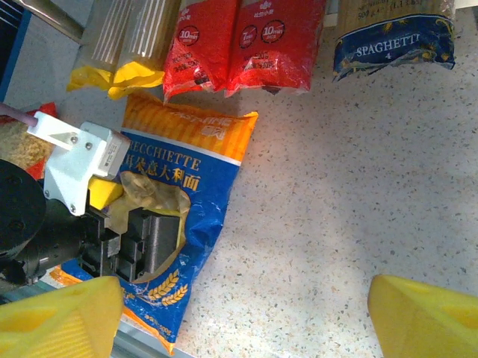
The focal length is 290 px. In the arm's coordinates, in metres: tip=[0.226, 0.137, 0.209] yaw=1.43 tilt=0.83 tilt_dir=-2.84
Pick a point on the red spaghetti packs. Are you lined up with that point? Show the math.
Red spaghetti packs: pixel (246, 41)
Spot straight below the gripper: (336, 271)
Offset right in the picture ≈ -0.041 m
Offset up in the picture ≈ 0.191 m
Picture right, in the arm's axes = (cos(yaw), sin(yaw)) = (cos(1.43), sin(1.43)) = (0.140, 0.990)
Picture up, in the arm's axes = (-sin(yaw), cos(yaw)) = (-0.990, 0.140)
Move = offset right × picture right + offset up × picture up = -0.041 × (0.140, 0.990) + 0.191 × (-0.990, 0.140) = (-0.195, -0.014) m
Goal = tip + move = (0.226, 0.137) + (-0.195, -0.014) = (0.031, 0.123) m
Length of the move = √((-0.195)² + (-0.014)²) = 0.196 m
Lined up (within 0.02 m)? 0.196 ≥ 0.02, so no
